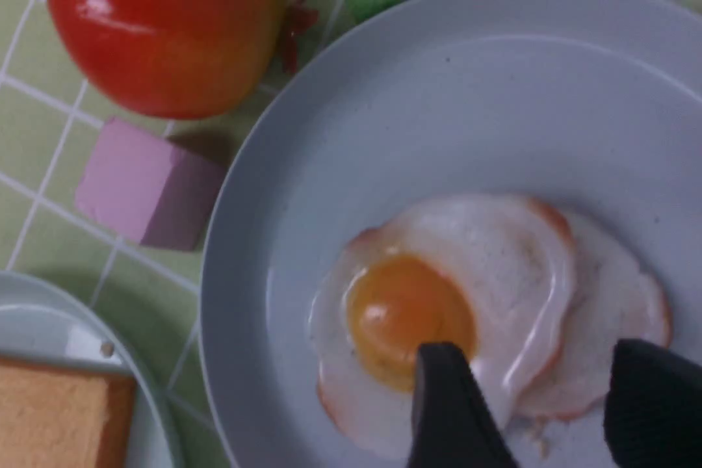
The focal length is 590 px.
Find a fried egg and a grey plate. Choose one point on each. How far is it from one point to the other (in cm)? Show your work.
Fried egg: pixel (455, 275), depth ≈ 17.9 cm
Grey plate: pixel (492, 95), depth ≈ 19.7 cm
Difference in the image plane ≈ 6.1 cm
Depth difference = 19.7 - 17.9 = 1.8 cm
Distance = sqrt(difference in the image plane^2 + depth difference^2) = sqrt(6.1^2 + 1.8^2) = 6.4 cm
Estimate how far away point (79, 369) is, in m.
0.24
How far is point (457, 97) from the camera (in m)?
0.20
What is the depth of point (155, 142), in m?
0.21
